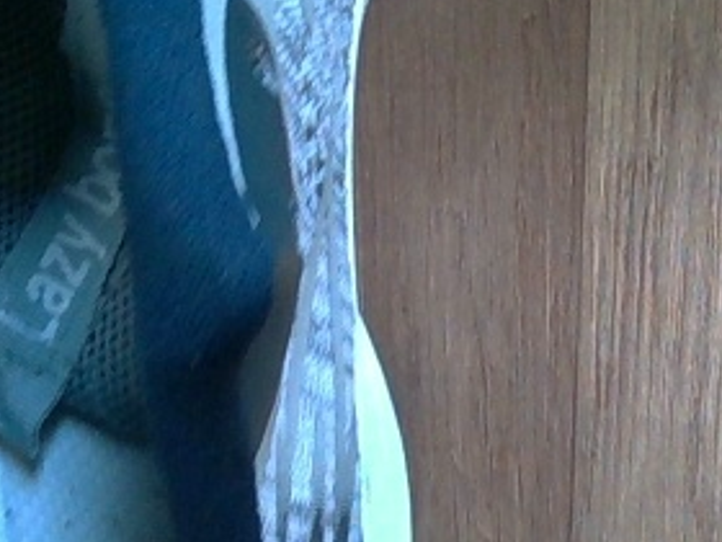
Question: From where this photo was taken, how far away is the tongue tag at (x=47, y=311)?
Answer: 140 millimetres

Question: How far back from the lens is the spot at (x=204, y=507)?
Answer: 82 millimetres

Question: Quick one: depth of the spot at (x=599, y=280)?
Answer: 185 millimetres

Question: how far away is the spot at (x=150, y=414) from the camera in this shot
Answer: 76 millimetres

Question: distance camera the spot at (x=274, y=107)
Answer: 87 millimetres

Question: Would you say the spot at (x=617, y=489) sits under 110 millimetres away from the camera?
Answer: no

